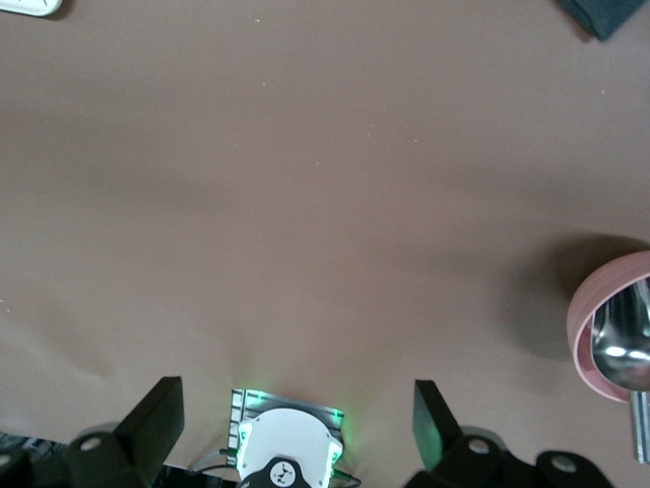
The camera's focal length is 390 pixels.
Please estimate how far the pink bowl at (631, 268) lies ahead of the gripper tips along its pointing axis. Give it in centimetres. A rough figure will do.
25

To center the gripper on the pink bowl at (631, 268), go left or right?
right

